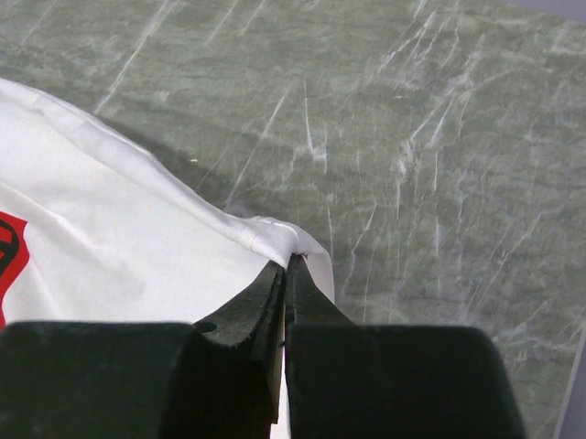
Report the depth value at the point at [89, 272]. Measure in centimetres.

24.9 centimetres

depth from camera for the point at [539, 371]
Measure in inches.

9.4 inches

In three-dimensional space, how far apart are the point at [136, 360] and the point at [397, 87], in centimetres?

25.7 centimetres

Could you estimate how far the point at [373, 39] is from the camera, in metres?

0.253 metres

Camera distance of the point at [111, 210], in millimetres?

248 millimetres

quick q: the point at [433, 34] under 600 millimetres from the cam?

yes

